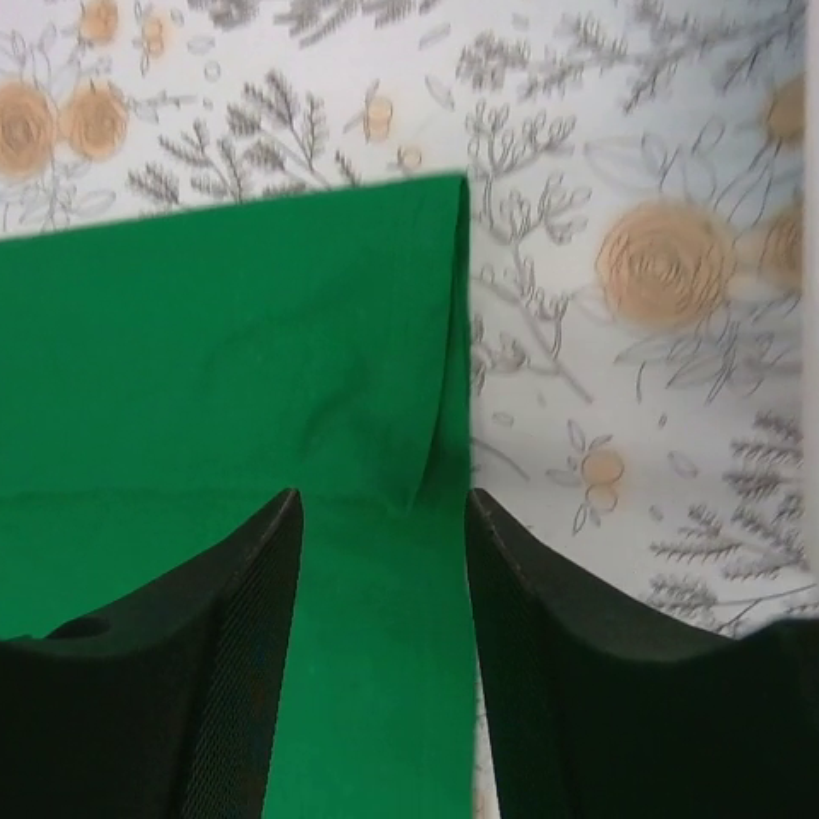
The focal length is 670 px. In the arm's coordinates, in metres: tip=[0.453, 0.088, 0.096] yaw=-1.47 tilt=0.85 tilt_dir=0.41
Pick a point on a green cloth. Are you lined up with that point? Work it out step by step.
Green cloth: at (74, 405)
Where the gripper would land if lowered vertically: (464, 458)
Offset right in the picture ≈ -0.160 m
Offset up in the picture ≈ 0.015 m
Picture right, in the arm's axes = (cos(yaw), sin(yaw)) = (cos(-1.47), sin(-1.47)) = (0.101, -0.995)
Picture up, in the arm's axes = (-sin(yaw), cos(yaw)) = (0.995, 0.101)
Move = offset right × picture right + offset up × picture up = -0.160 × (0.101, -0.995) + 0.015 × (0.995, 0.101) = (-0.001, 0.161) m
Target = tip + move = (0.453, 0.088) + (-0.001, 0.161) = (0.452, 0.249) m
Length of the move = √((-0.001)² + 0.161²) = 0.161 m
Lined up (within 0.02 m)? 0.161 ≥ 0.02, so no
